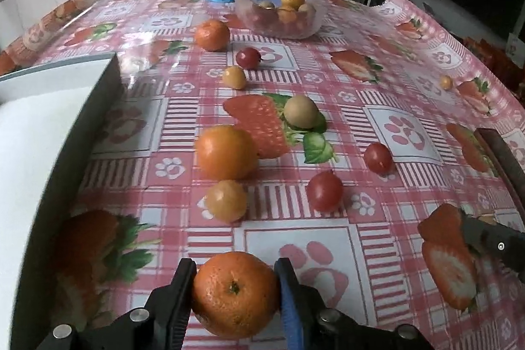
Which direction should the small yellow fruit at pixel (x=226, y=200) be pushed, toward the camera or away from the camera, so it ends up the same distance from the lens as the mandarin at pixel (x=235, y=301)? -> Toward the camera.
Which would a tape measure from the camera show a bigger reading for, the mandarin at pixel (x=235, y=301) or the brown fruit at pixel (x=301, y=112)? -> The brown fruit.
Were the photo reflected across its vertical midline, where would the grey tray at pixel (x=19, y=179) end up, left or right? -> Right.
